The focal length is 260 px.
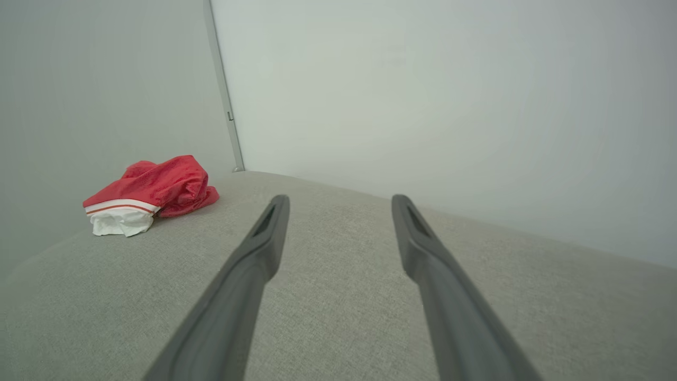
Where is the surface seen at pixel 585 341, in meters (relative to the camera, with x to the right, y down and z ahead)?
(0.224, 0.139, 0.217)

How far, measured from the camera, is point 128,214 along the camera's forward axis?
40.6 cm

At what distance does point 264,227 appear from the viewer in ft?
0.300

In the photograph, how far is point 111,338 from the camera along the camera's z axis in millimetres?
250

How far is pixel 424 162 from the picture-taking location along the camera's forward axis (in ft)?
2.047

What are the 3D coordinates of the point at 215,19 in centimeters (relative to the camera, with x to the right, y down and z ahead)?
(-41.1, -56.9, 85.0)

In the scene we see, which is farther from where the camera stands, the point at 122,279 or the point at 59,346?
the point at 122,279

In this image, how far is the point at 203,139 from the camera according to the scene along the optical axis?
2.988 ft

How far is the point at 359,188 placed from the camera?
764mm

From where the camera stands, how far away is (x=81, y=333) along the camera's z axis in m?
0.260

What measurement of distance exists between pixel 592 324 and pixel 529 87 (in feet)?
1.333

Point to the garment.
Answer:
[150,191]

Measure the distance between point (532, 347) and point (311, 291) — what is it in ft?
0.698

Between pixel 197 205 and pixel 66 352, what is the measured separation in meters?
0.263

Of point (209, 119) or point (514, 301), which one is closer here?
point (514, 301)

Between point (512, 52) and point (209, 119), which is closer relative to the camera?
point (512, 52)

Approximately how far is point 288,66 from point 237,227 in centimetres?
54.7

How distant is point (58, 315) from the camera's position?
282mm
